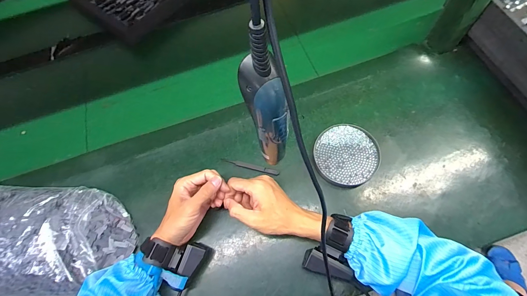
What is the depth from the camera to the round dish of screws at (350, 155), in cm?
47.4
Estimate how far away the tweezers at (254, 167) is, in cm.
48.8
